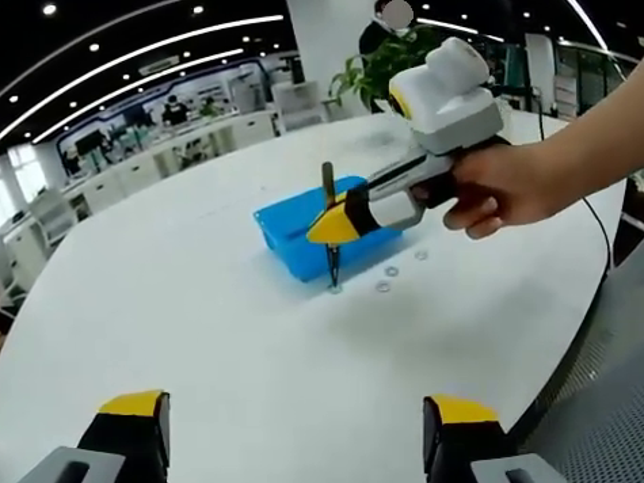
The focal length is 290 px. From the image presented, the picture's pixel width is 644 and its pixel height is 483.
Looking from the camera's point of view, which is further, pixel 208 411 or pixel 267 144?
pixel 267 144

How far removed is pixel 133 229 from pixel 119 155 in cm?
520.8

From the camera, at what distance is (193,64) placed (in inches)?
167.15

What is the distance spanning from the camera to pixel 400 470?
0.451ft

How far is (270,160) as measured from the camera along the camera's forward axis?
0.806 metres

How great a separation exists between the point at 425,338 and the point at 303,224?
242mm

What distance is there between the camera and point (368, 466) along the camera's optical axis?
0.473 feet

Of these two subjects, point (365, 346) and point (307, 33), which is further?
point (307, 33)

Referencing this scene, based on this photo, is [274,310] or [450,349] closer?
[450,349]

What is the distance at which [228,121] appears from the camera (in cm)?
256.5

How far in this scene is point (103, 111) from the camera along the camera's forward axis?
3878 millimetres

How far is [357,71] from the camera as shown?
69.6 centimetres

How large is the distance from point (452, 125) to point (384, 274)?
18.3cm

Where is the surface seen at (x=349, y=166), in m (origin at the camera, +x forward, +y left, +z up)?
(0.640, -0.064, 0.172)

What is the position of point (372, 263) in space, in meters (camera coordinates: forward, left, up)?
(0.327, -0.058, -0.026)

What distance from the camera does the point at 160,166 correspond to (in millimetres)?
2537

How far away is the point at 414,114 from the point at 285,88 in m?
2.817
